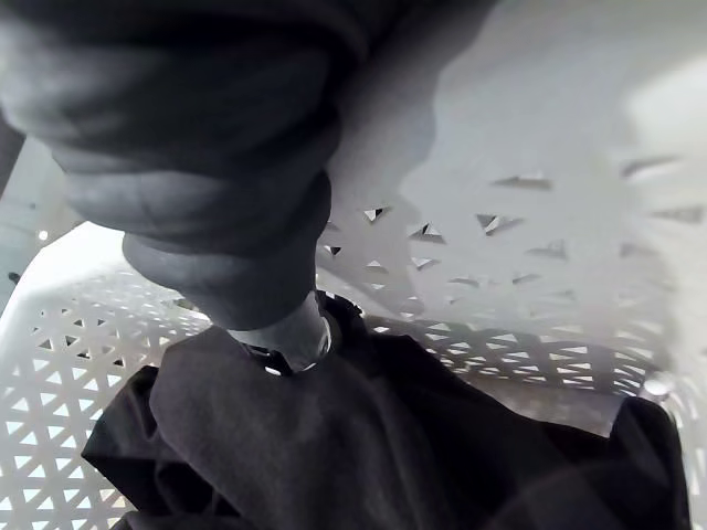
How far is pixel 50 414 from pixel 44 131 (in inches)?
8.20

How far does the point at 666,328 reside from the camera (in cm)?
8.5

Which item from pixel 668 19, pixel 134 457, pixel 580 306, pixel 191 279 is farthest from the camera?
pixel 134 457

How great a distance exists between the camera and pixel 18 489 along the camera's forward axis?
163 millimetres

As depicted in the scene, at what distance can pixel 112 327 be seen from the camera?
20.2 centimetres

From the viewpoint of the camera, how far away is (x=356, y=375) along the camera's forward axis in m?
0.108

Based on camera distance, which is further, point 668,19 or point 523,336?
point 523,336

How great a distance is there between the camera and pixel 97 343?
7.82 inches

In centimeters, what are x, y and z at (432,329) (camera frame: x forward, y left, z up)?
(13.6, -3.6, -2.1)

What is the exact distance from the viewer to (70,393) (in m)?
0.189

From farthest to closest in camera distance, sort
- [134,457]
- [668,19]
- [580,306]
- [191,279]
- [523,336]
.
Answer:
[134,457], [523,336], [580,306], [191,279], [668,19]

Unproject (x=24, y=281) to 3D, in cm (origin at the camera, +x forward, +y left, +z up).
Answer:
(16.7, 16.0, -0.2)

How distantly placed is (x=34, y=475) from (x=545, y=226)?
256 mm

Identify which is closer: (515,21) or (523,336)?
(515,21)

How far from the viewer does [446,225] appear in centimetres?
7.1

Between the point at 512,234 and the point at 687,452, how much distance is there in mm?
103

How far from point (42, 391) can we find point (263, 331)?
18.1 centimetres

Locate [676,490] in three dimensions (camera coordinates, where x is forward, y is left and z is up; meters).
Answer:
(0.100, -0.103, -0.066)

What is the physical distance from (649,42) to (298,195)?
1.92 inches

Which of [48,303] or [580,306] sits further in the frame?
[48,303]

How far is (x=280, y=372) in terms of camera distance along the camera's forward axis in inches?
4.23

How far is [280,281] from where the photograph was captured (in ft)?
0.229

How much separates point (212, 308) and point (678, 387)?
0.145 meters
